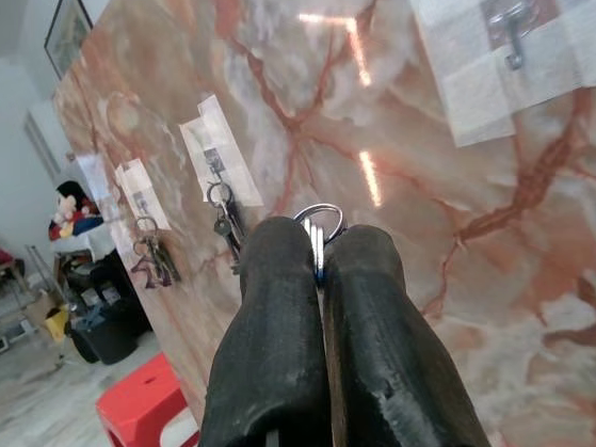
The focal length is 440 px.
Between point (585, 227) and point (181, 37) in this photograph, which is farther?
point (181, 37)

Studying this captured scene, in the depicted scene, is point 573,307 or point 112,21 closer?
point 573,307

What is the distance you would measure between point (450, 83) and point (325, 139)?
0.107 meters

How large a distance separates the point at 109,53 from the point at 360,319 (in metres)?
0.572

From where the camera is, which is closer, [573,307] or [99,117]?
[573,307]

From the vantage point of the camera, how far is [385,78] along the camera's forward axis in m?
0.278

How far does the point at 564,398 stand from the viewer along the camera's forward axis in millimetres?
277

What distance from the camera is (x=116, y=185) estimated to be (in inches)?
26.38

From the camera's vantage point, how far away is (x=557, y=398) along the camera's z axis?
0.281 m

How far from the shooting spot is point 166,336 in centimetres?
77.3

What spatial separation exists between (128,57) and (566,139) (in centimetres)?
46.3

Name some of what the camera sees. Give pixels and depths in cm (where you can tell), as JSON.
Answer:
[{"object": "metal hook", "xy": [512, 30], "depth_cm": 21.9}, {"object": "key ring", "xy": [318, 222]}]

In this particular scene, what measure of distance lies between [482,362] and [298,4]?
0.287 meters

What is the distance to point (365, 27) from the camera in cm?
27.5

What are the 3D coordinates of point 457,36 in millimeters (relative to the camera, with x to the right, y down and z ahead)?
(87, -102, 238)

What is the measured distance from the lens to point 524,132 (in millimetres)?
234

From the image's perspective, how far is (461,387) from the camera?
6.4 centimetres

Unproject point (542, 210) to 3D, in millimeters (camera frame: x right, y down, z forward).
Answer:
(136, -7, 243)
